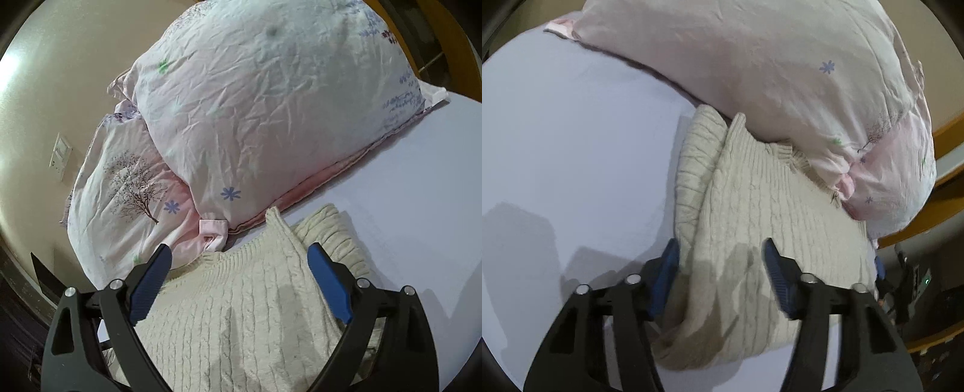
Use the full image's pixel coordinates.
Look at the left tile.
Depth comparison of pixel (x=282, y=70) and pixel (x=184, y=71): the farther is pixel (x=184, y=71).
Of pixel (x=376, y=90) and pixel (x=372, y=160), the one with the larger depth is pixel (x=372, y=160).
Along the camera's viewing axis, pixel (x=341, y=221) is 15 cm out.
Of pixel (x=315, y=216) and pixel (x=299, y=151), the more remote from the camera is pixel (x=299, y=151).
